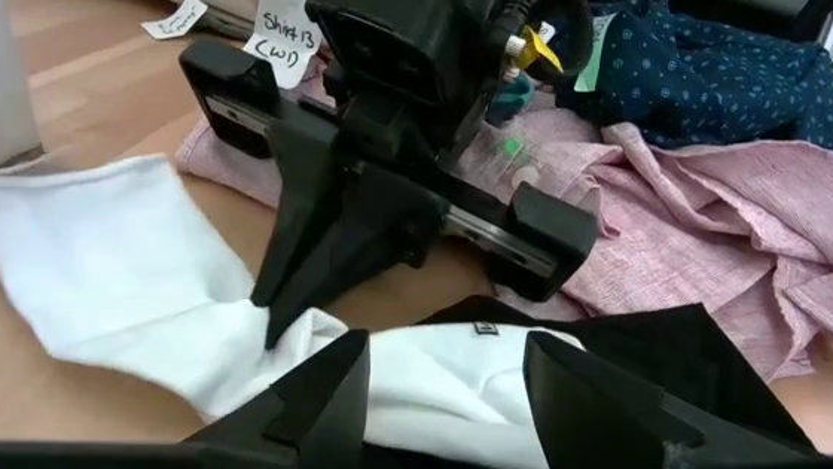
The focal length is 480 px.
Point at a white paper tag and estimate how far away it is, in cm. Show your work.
Position in the image: (284, 42)
Edges: (254, 30), (317, 50)
Apparent span = sqrt((317 - 254)^2 + (50 - 30)^2) = 66 px
True span: about 3.6 cm
Depth = focal length * true span / apparent span = 480 * 3.6 / 66 = 26.2 cm
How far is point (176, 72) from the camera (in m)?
0.33
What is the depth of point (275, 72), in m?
0.25
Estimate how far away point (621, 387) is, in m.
0.07
